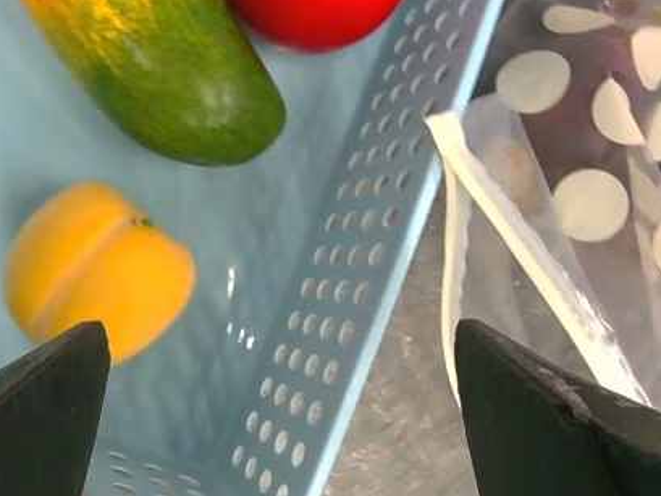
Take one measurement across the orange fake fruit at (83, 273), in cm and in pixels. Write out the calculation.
Real span ≈ 5.9 cm
Edge pixels: (24, 224), (157, 335)
Apparent span = √((157 - 24)² + (335 - 224)²) = 173 px
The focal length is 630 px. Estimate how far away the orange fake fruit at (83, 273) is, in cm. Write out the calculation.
Depth = focal length · real span / apparent span = 630 · 5.9 / 173 = 21.5 cm
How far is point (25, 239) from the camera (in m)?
0.211
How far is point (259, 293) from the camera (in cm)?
28.0
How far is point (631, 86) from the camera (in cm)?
26.0
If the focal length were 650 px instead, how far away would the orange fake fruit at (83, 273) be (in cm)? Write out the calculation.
Depth = focal length · real span / apparent span = 650 · 5.9 / 173 = 22.2 cm
